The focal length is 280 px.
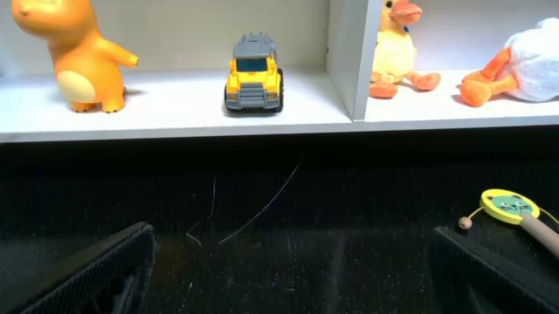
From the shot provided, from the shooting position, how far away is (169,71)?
455 millimetres

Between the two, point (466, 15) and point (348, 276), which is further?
point (466, 15)

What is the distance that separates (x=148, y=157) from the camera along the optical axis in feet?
1.390

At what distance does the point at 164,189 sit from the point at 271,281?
0.188 metres

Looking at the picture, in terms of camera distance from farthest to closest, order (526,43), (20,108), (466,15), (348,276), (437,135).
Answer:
(437,135)
(466,15)
(20,108)
(526,43)
(348,276)

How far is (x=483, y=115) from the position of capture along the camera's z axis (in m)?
0.295

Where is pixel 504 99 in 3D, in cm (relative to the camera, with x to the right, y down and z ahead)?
(26.5, -6.7, 32.1)

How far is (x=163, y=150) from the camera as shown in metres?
0.440

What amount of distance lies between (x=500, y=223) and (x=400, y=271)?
0.460 ft

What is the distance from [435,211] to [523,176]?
155 mm

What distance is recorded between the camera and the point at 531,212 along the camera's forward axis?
299 mm

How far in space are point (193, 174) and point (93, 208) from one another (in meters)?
0.123

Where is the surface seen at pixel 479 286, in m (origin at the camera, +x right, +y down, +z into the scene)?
(0.052, 0.033, 0.071)

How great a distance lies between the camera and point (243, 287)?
249mm

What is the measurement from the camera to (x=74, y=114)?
0.327 m

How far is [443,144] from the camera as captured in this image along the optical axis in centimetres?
43.8

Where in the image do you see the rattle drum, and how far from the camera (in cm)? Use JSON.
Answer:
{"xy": [511, 208], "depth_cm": 30.6}

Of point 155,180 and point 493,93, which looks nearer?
point 493,93
